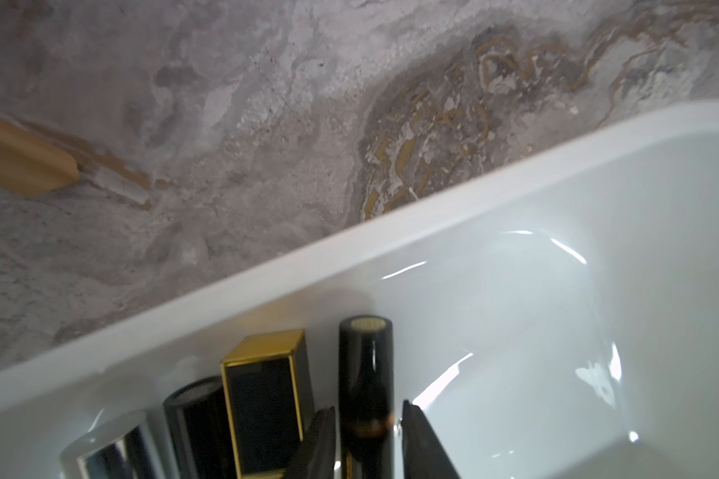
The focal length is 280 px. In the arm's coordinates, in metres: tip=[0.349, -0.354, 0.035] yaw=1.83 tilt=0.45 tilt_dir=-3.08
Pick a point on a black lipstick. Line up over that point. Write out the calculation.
Black lipstick: at (365, 362)
Where the gripper would land: (368, 417)
Gap right in the picture ≈ -0.001 m
Gap up in the picture ≈ 0.019 m
Picture right, in the arm's axes = (cos(yaw), sin(yaw)) = (cos(1.83), sin(1.83)) = (-0.256, 0.967)
Picture up, in the arm's axes = (-sin(yaw), cos(yaw)) = (-0.967, -0.256)
Move = gap right * picture right + gap up * picture up = -0.001 * (-0.256, 0.967) + 0.019 * (-0.967, -0.256) = (-0.018, -0.006) m
Goal = tip + move = (0.349, -0.354) + (-0.018, -0.006) = (0.331, -0.360) m
Length of the move = sqrt((-0.018)^2 + (-0.006)^2) = 0.019 m
Lined up before moving (within 0.02 m)? 0.019 < 0.02, so yes
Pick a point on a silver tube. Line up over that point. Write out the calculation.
Silver tube: at (112, 454)
Where the gripper would land: (368, 417)
Gap right in the picture ≈ -0.083 m
Gap up in the picture ≈ -0.008 m
Picture right, in the arm's axes = (cos(yaw), sin(yaw)) = (cos(1.83), sin(1.83)) = (-0.256, 0.967)
Picture up, in the arm's axes = (-sin(yaw), cos(yaw)) = (-0.967, -0.256)
Move = gap right * picture right + gap up * picture up = -0.083 * (-0.256, 0.967) + (-0.008) * (-0.967, -0.256) = (0.029, -0.078) m
Goal = tip + move = (0.349, -0.354) + (0.029, -0.078) = (0.378, -0.432) m
Length of the move = sqrt(0.029^2 + (-0.078)^2) = 0.083 m
Lined up before moving (within 0.02 m)? 0.083 >= 0.02, so no
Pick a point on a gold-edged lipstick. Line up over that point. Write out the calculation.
Gold-edged lipstick: at (262, 393)
Where the gripper would land: (368, 417)
Gap right in the picture ≈ -0.033 m
Gap up in the picture ≈ 0.012 m
Picture right, in the arm's axes = (cos(yaw), sin(yaw)) = (cos(1.83), sin(1.83)) = (-0.256, 0.967)
Picture up, in the arm's axes = (-sin(yaw), cos(yaw)) = (-0.967, -0.256)
Move = gap right * picture right + gap up * picture up = -0.033 * (-0.256, 0.967) + 0.012 * (-0.967, -0.256) = (-0.003, -0.035) m
Goal = tip + move = (0.349, -0.354) + (-0.003, -0.035) = (0.346, -0.389) m
Length of the move = sqrt((-0.003)^2 + (-0.035)^2) = 0.035 m
Lined up before moving (within 0.02 m)? 0.035 >= 0.02, so no
